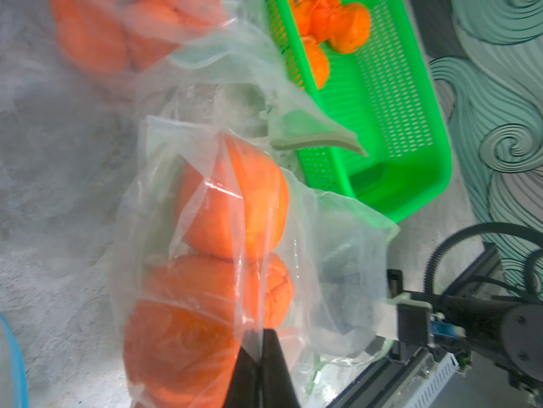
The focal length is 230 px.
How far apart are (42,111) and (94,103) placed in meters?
0.044

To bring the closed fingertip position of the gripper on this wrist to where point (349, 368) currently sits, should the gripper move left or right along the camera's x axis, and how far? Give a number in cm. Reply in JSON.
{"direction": "right", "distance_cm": 12.1}

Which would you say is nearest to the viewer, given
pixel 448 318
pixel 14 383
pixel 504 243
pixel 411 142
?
pixel 14 383

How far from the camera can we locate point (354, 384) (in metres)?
0.342

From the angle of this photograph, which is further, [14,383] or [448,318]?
[448,318]

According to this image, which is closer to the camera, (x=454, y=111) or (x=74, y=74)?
(x=74, y=74)

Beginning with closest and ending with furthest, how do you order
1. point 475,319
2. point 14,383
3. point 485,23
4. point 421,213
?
point 14,383
point 475,319
point 421,213
point 485,23

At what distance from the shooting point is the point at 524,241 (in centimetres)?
61.8

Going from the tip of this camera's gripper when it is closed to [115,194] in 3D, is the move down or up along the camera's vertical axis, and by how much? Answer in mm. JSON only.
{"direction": "up", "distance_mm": 61}

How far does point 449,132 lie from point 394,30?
1.388ft

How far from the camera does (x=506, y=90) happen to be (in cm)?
58.2

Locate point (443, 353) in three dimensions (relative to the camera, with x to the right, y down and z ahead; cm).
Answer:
(33.2, 27.1, 45.8)

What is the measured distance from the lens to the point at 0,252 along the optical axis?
0.587 ft

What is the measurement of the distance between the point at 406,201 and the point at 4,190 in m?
0.441

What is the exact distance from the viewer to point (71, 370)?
0.190 metres

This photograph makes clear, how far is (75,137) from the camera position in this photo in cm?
21.8

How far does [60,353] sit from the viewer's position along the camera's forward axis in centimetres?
18.8

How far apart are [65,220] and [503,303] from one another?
1.398 feet

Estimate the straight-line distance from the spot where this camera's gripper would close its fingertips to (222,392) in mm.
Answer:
31

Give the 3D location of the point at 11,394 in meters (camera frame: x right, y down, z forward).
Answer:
(-0.212, 0.145, 0.170)

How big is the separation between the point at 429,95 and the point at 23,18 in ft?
1.736

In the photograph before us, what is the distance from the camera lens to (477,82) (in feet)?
2.020

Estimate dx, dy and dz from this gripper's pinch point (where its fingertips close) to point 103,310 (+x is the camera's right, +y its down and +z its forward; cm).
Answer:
(-15.6, 4.3, 11.3)

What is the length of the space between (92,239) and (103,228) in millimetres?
13

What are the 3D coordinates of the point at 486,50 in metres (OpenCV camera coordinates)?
(0.518, -0.347, 0.590)

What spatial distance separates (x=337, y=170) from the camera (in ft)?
0.873

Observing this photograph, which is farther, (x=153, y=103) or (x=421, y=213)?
(x=421, y=213)
